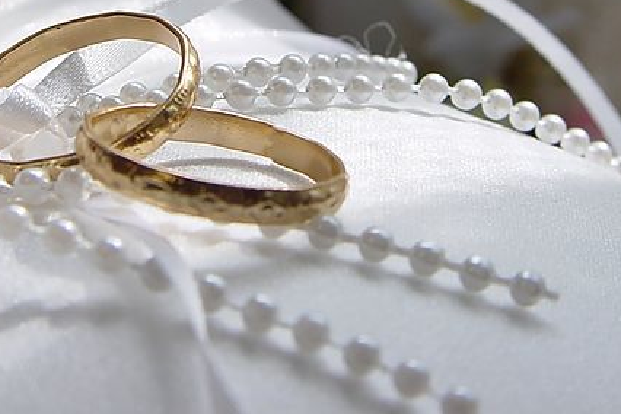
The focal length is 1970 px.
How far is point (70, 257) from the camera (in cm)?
15.1
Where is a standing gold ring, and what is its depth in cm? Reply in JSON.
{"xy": [207, 193], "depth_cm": 14.8}
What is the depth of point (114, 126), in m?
0.161
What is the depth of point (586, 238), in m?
0.160
